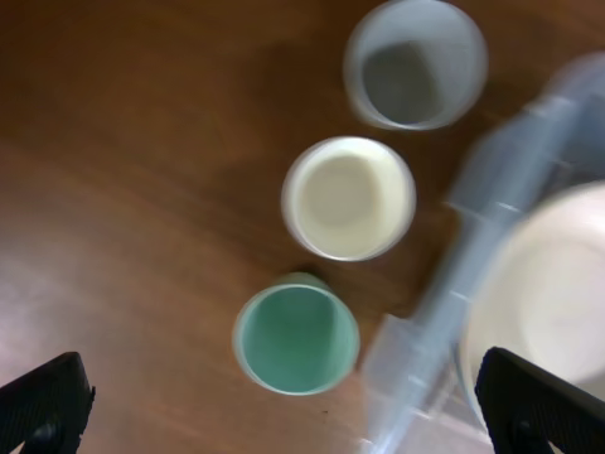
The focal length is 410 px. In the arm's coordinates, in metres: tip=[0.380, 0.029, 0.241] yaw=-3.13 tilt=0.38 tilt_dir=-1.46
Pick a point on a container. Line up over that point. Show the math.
Container: pixel (582, 150)
Where the gripper would land: (299, 243)
Error right in the image ≈ 0.228 m
Error up in the image ≈ 0.080 m
Image right, in the arm's axes = (cos(yaw), sin(yaw)) = (cos(-3.13), sin(-3.13)) = (-1.000, -0.012)
Image up, in the arm's axes = (-sin(yaw), cos(yaw)) = (0.012, -1.000)
Move = error right × image right + error up × image up = 0.228 × (-1.000, -0.012) + 0.080 × (0.012, -1.000) = (-0.227, -0.083) m
Target = tip + move = (0.380, 0.029) + (-0.227, -0.083) = (0.153, -0.054) m
Length of the move = √((-0.227)² + (-0.083)²) = 0.242 m
Already lined up (within 0.02 m)? 0.242 ≥ 0.02, so no
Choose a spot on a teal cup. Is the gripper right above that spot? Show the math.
Teal cup: pixel (296, 338)
Where the gripper would land: (299, 243)
Error right in the image ≈ -0.001 m
Error up in the image ≈ -0.072 m
Image right, in the arm's axes = (cos(yaw), sin(yaw)) = (cos(-3.13), sin(-3.13)) = (-1.000, -0.012)
Image up, in the arm's axes = (-sin(yaw), cos(yaw)) = (0.012, -1.000)
Move = error right × image right + error up × image up = -0.001 × (-1.000, -0.012) + (-0.072) × (0.012, -1.000) = (0.000, 0.072) m
Target = tip + move = (0.380, 0.029) + (0.000, 0.072) = (0.380, 0.101) m
Length of the move = √(0.000² + 0.072²) = 0.072 m
Lined up (within 0.02 m)? 0.072 ≥ 0.02, so no
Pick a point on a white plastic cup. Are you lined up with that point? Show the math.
White plastic cup: pixel (415, 64)
Where the gripper would land: (299, 243)
Error right in the image ≈ 0.089 m
Error up in the image ≈ 0.145 m
Image right, in the arm's axes = (cos(yaw), sin(yaw)) = (cos(-3.13), sin(-3.13)) = (-1.000, -0.012)
Image up, in the arm's axes = (-sin(yaw), cos(yaw)) = (0.012, -1.000)
Move = error right × image right + error up × image up = 0.089 × (-1.000, -0.012) + 0.145 × (0.012, -1.000) = (-0.087, -0.146) m
Target = tip + move = (0.380, 0.029) + (-0.087, -0.146) = (0.293, -0.117) m
Length of the move = √((-0.087)² + (-0.146)²) = 0.170 m
Lined up (within 0.02 m)? 0.170 ≥ 0.02, so no
